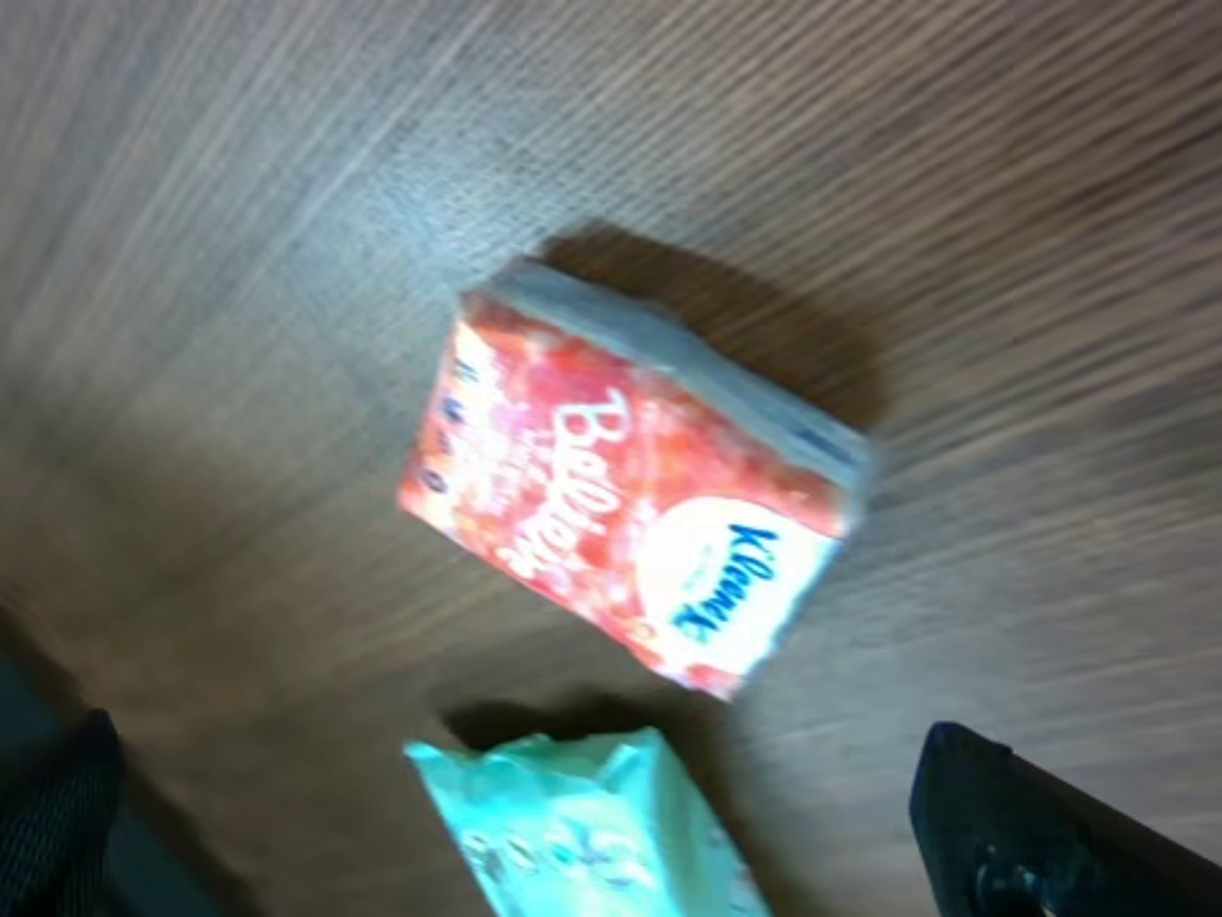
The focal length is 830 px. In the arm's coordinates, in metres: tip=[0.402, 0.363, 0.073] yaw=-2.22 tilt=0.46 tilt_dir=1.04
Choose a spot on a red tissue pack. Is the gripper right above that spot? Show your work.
Red tissue pack: at (632, 497)
Where the gripper would land: (660, 531)
Gap right in the image ≈ -0.005 m
Gap up in the image ≈ 0.005 m
Image right, in the arm's axes = (cos(yaw), sin(yaw)) = (cos(-2.22), sin(-2.22)) = (-0.605, -0.797)
Image up, in the arm's axes = (-sin(yaw), cos(yaw)) = (0.797, -0.605)
Move = gap right × image right + gap up × image up = -0.005 × (-0.605, -0.797) + 0.005 × (0.797, -0.605) = (0.007, 0.001) m
Target = tip + move = (0.402, 0.363) + (0.007, 0.001) = (0.409, 0.364) m
Length of the move = √(0.007² + 0.001²) = 0.007 m
Lined up (within 0.02 m)? 0.007 < 0.02, so yes
